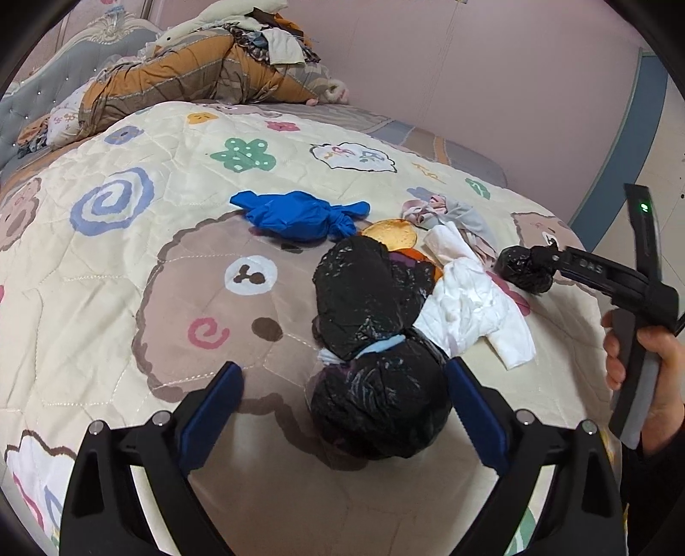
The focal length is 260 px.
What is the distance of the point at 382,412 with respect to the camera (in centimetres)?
9.1

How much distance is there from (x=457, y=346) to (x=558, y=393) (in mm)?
135

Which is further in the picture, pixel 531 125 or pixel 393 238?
pixel 531 125

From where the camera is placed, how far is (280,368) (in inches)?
4.99

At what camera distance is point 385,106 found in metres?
1.317

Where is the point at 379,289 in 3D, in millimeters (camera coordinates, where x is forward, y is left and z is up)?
(132, -19, 1)

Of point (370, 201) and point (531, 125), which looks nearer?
point (370, 201)

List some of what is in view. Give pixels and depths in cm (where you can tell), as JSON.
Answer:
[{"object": "padded headboard", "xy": [56, 72]}, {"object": "cream bear-print quilt", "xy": [129, 277], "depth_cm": 14.5}, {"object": "knotted black bag", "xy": [382, 410], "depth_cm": 9.1}, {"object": "blue bag", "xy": [300, 214], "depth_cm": 18.8}]

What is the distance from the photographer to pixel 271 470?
0.292ft

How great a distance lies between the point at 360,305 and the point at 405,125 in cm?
149.9

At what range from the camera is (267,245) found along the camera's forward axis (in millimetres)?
203

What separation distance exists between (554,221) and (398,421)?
1.779 ft

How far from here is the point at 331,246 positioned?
0.224m

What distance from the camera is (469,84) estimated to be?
1.021 metres

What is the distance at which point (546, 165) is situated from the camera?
109.4 centimetres

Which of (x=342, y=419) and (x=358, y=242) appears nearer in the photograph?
(x=342, y=419)

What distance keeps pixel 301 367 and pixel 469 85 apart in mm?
1682

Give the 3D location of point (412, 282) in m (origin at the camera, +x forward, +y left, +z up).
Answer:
(0.146, -0.039, 0.005)
